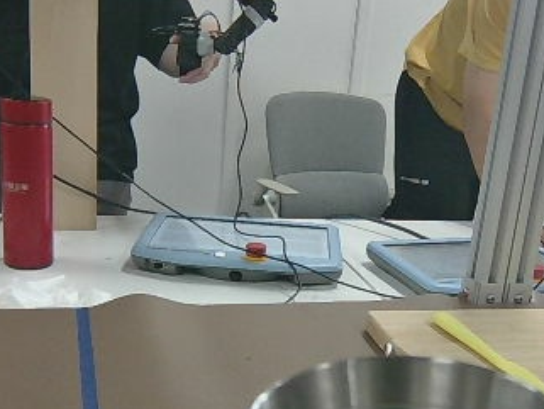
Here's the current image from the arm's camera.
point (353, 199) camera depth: 248.3 centimetres
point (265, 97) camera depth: 263.5 centimetres
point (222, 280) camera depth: 109.0 centimetres
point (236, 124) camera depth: 262.7 centimetres
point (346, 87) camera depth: 270.5 centimetres
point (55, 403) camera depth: 52.6 centimetres
